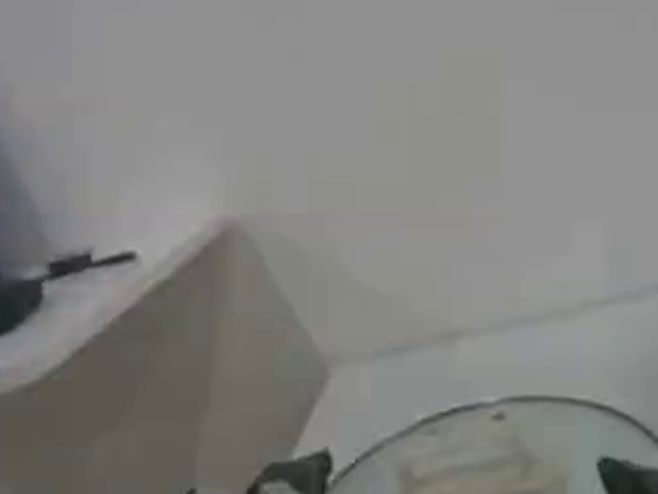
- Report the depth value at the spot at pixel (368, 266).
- About 762 mm from the camera.
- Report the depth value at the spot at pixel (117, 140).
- About 798 mm from the camera.
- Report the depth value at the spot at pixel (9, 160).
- About 840 mm from the camera.
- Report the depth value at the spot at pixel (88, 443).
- About 934 mm from the camera.
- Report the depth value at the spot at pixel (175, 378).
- About 872 mm from the camera.
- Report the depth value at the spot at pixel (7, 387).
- About 468 mm from the camera.
